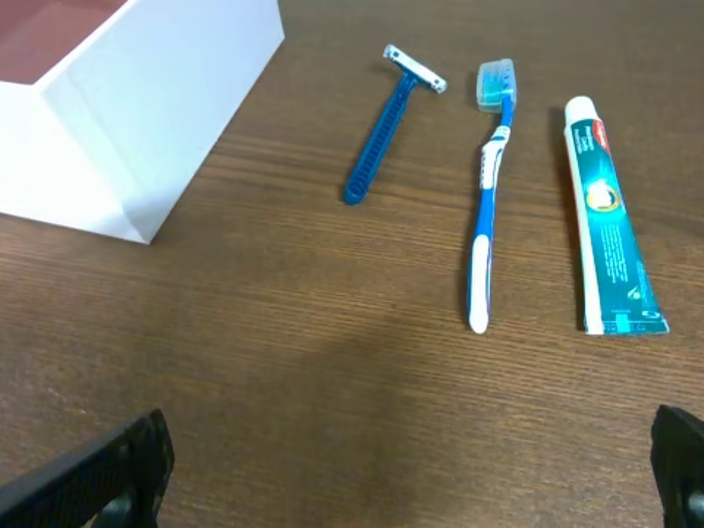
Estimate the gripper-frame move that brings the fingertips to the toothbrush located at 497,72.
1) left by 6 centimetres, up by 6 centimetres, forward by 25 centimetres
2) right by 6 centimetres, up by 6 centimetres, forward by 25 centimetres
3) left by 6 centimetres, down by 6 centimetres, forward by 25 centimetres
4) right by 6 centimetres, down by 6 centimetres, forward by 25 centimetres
2) right by 6 centimetres, up by 6 centimetres, forward by 25 centimetres
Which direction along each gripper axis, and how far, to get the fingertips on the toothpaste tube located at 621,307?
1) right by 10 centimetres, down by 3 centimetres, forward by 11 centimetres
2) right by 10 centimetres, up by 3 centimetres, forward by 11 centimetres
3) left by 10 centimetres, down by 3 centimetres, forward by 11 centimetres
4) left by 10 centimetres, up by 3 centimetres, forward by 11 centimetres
1) right by 10 centimetres, down by 3 centimetres, forward by 11 centimetres
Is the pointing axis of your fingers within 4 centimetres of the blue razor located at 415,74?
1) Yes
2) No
2) No
